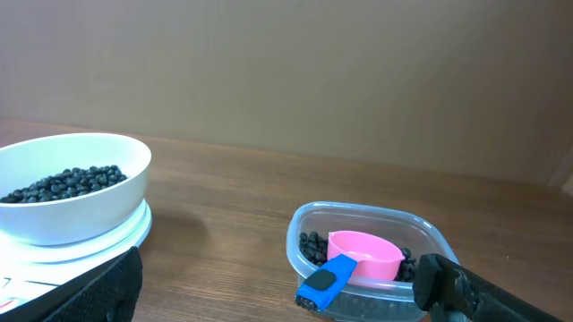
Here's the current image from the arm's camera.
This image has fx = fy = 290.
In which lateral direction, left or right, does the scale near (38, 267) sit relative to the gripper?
Left

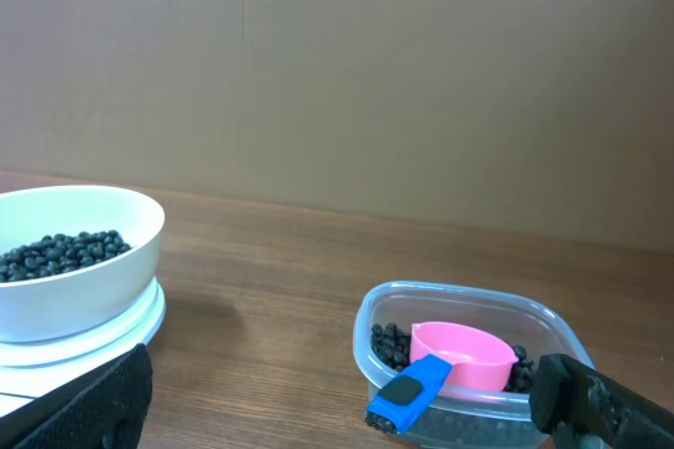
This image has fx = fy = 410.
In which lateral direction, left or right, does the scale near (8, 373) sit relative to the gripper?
Left

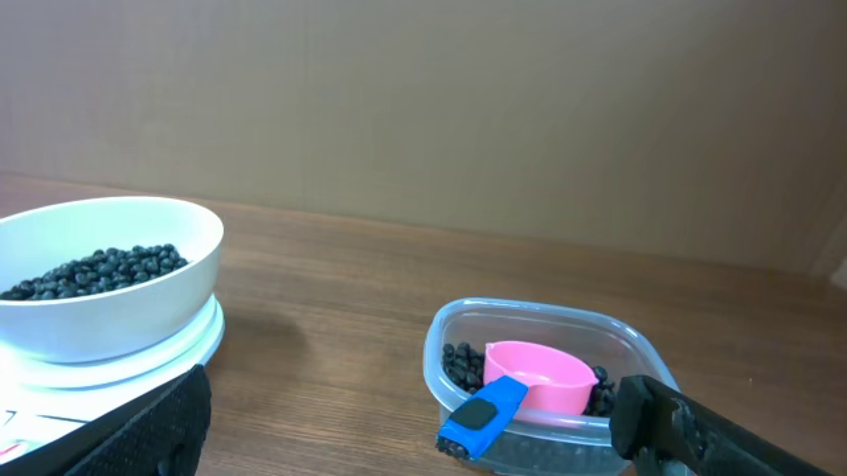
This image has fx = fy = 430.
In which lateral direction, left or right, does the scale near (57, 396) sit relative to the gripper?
Left

